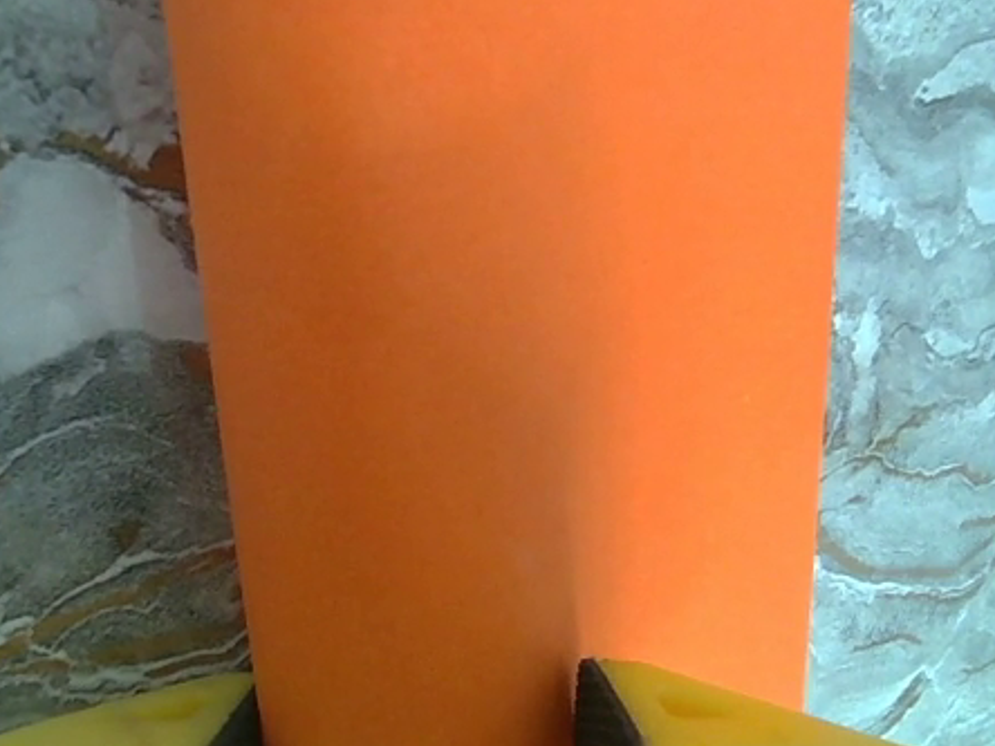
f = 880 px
Q1. For alignment with the paper @ column 514, row 287, how should the TCP move across and up or down in its own frame?
(A) right by 1 cm, down by 5 cm
(B) right by 1 cm, up by 5 cm
A1. (B) right by 1 cm, up by 5 cm

